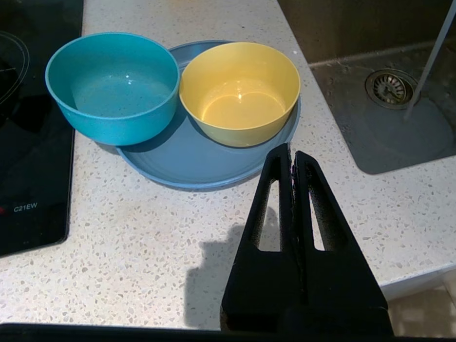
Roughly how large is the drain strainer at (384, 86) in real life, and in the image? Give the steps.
Real span ≈ 9.6 cm
Opposite edges: (366, 80), (412, 95)
Span in the image = √((412 − 366)² + (95 − 80)²) = 48 px
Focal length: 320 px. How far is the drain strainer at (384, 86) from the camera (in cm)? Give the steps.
Depth = focal length × real span / span in the image = 320 × 9.6 / 48 = 64.0 cm
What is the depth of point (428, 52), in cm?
68.1
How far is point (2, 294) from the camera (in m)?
0.26
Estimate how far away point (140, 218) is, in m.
0.29
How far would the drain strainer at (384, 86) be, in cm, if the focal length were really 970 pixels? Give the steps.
Depth = focal length × real span / span in the image = 970 × 9.6 / 48 = 194.0 cm
